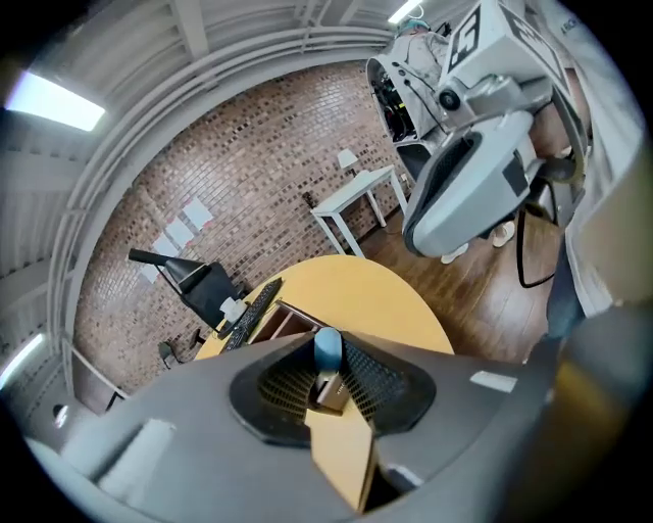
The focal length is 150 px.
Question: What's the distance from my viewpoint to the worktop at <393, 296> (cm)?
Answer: 28.2

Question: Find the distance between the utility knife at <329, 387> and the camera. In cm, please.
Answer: 16.3

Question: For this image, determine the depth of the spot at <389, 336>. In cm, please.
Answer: 22.6

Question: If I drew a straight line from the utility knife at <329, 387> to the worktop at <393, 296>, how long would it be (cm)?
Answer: 19.7

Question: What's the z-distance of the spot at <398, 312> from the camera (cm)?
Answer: 25.0

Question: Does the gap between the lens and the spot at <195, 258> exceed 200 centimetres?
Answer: No

